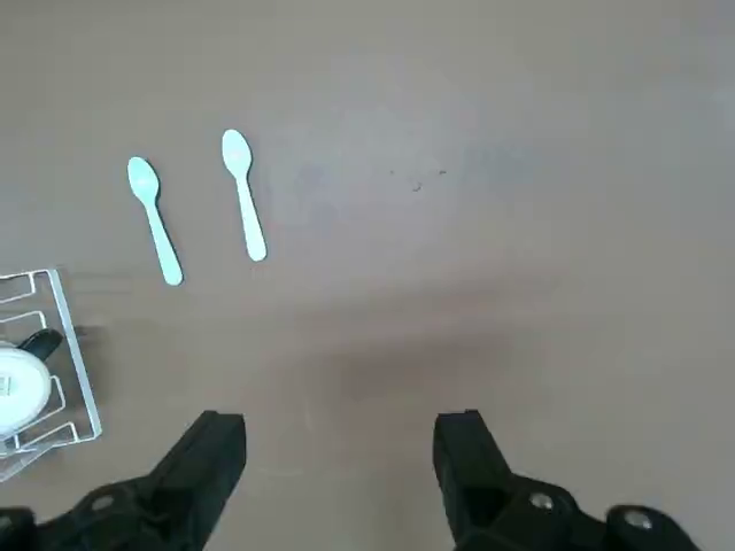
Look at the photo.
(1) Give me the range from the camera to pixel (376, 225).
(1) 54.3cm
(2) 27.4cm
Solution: 1
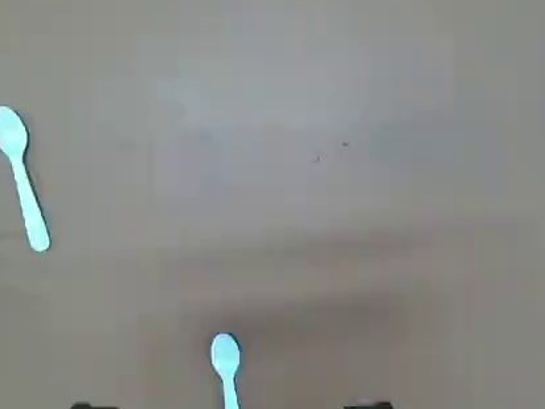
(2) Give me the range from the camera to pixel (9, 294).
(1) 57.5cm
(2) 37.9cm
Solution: 1
